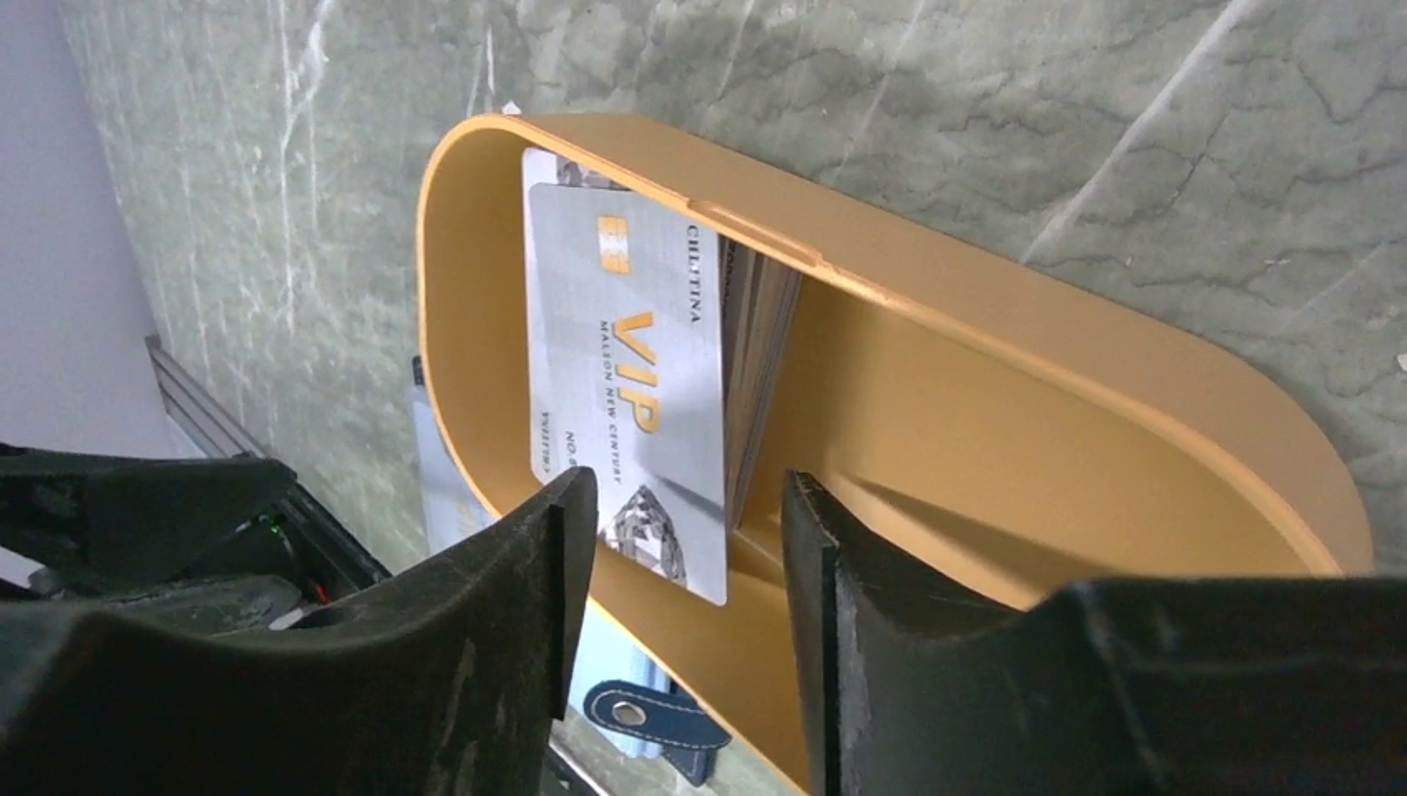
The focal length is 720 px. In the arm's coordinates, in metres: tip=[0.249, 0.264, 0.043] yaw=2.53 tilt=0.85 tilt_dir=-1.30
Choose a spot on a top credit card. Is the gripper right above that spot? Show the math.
Top credit card: at (623, 349)
Going straight down, the gripper lands at: (692, 482)
Offset right in the image ≈ -0.018 m
Offset up in the image ≈ 0.025 m
Image right, in the arm's axes = (cos(yaw), sin(yaw)) = (cos(2.53), sin(2.53)) = (-0.819, 0.574)
Image up, in the arm's axes = (-sin(yaw), cos(yaw)) = (-0.574, -0.819)
Move = offset right × image right + offset up × image up = -0.018 × (-0.819, 0.574) + 0.025 × (-0.574, -0.819) = (0.000, -0.031) m
Goal = tip + move = (0.249, 0.264) + (0.000, -0.031) = (0.249, 0.233) m
Length of the move = √(0.000² + (-0.031)²) = 0.031 m
Lined up (within 0.02 m)? 0.031 ≥ 0.02, so no
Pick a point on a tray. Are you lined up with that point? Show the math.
Tray: at (1062, 332)
Going straight down, the gripper lands at: (692, 482)
Offset right in the image ≈ 0.065 m
Offset up in the image ≈ 0.045 m
Image right, in the arm's axes = (cos(yaw), sin(yaw)) = (cos(2.53), sin(2.53)) = (-0.819, 0.574)
Image up, in the arm's axes = (-sin(yaw), cos(yaw)) = (-0.574, -0.819)
Move = offset right × image right + offset up × image up = 0.065 × (-0.819, 0.574) + 0.045 × (-0.574, -0.819) = (-0.079, 0.000) m
Goal = tip + move = (0.249, 0.264) + (-0.079, 0.000) = (0.170, 0.264) m
Length of the move = √((-0.079)² + 0.000²) = 0.079 m
Lined up (within 0.02 m)? 0.079 ≥ 0.02, so no
